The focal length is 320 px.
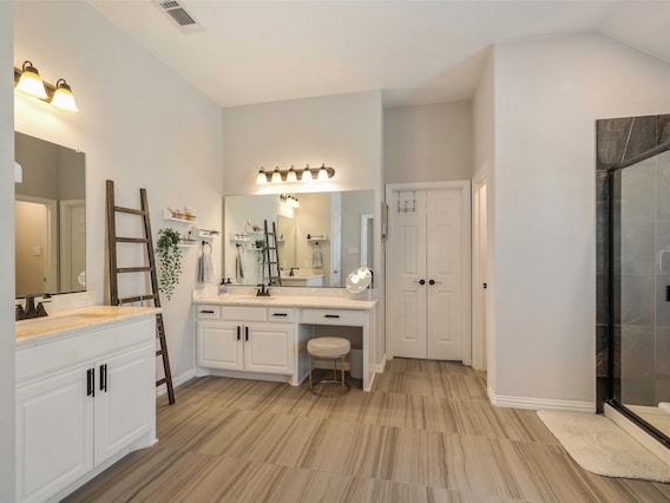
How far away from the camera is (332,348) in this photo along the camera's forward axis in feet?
9.66

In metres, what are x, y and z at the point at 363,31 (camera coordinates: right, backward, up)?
(0.23, -2.61, 1.77)

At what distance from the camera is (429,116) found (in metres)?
3.96

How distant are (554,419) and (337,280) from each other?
2.24m

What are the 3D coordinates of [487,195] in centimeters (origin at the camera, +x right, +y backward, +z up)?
(145, -306, 53)

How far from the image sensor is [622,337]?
8.29 ft

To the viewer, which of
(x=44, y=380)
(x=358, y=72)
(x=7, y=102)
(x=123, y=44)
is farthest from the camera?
(x=358, y=72)

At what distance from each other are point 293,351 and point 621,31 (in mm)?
3812

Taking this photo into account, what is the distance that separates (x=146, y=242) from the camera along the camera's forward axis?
9.25 feet

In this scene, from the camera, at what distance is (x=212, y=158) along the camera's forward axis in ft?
12.5

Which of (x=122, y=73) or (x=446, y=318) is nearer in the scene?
(x=122, y=73)

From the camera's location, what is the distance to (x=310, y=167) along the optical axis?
12.2ft

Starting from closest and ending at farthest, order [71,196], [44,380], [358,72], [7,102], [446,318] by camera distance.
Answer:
[7,102]
[44,380]
[71,196]
[358,72]
[446,318]

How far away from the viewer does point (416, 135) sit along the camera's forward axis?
3992mm

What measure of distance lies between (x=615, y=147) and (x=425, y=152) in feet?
6.01

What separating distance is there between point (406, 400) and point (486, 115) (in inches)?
109

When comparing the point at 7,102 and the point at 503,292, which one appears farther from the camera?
the point at 503,292

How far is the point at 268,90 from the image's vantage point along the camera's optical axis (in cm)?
356

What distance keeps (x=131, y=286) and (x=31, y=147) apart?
117 centimetres

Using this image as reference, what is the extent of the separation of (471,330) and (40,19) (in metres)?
4.56

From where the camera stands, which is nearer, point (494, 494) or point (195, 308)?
point (494, 494)

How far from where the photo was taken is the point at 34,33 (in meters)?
2.02

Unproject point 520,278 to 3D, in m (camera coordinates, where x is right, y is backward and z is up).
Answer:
(1.59, -2.75, -0.23)
